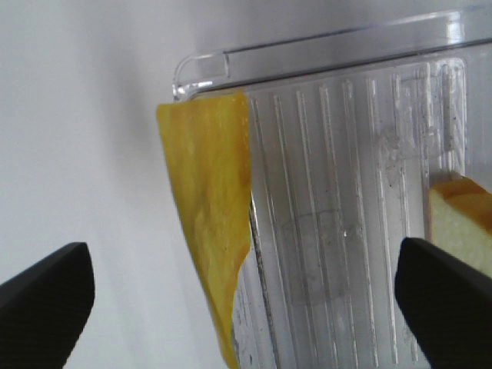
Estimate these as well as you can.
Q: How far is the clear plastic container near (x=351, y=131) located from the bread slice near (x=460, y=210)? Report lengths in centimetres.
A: 5.9 cm.
